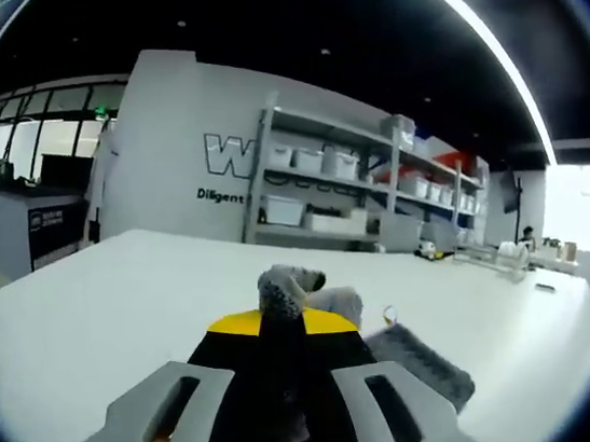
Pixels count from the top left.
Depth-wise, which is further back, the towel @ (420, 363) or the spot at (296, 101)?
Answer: the spot at (296, 101)
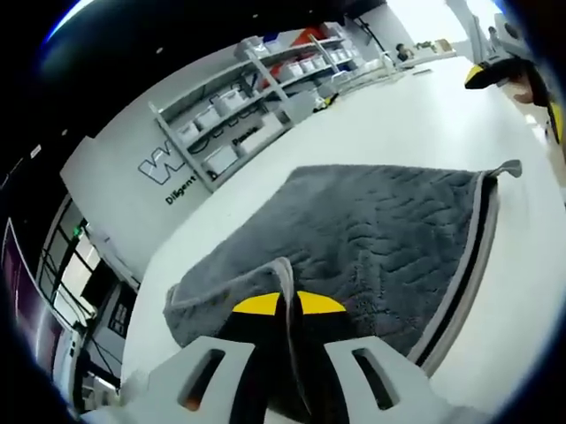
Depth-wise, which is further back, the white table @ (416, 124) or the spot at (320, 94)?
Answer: the spot at (320, 94)
